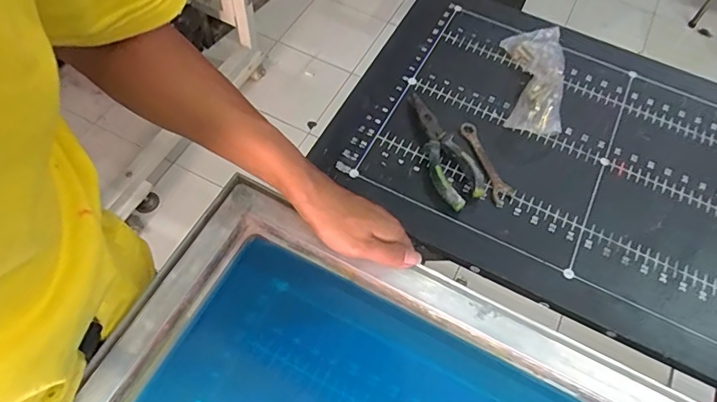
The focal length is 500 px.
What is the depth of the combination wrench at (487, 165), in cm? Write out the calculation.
Edges: (460, 125), (504, 203)
Actual size parallel to the image plane ~ 10.3 cm
Size in pixels = sqrt((504 - 460)**2 + (203 - 125)**2) = 90 px
Depth = focal length * actual size / size in pixels = 500 * 10.3 / 90 = 57.2 cm
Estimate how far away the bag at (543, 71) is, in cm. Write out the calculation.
Edges: (535, 29), (539, 136)
Actual size parallel to the image plane ~ 13.4 cm
Size in pixels = sqrt((539 - 535)**2 + (136 - 29)**2) = 107 px
Depth = focal length * actual size / size in pixels = 500 * 13.4 / 107 = 62.6 cm
